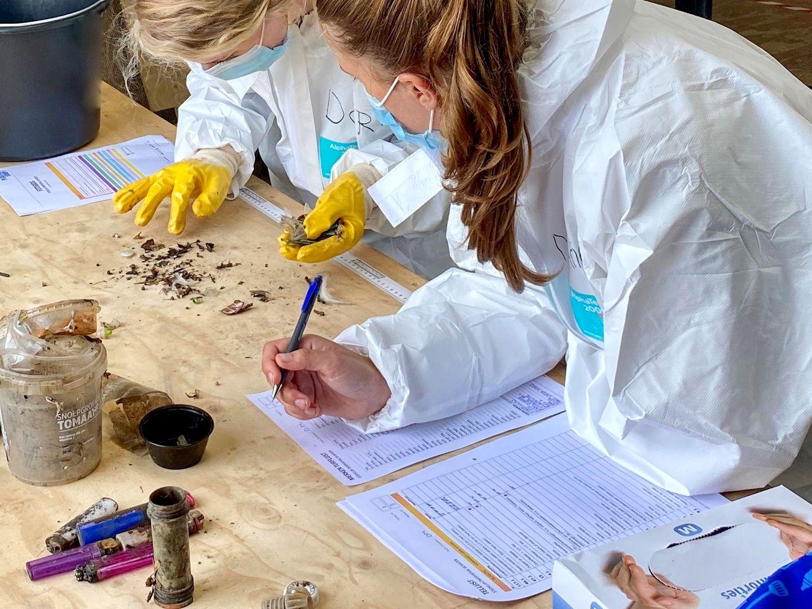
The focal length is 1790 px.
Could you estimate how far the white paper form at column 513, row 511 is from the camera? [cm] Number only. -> 173
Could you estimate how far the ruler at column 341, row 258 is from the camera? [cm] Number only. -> 220
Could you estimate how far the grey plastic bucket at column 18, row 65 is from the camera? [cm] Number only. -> 234
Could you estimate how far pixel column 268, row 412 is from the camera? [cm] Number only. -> 186
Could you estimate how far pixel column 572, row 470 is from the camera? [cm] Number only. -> 178
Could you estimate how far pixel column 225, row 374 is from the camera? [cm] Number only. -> 193
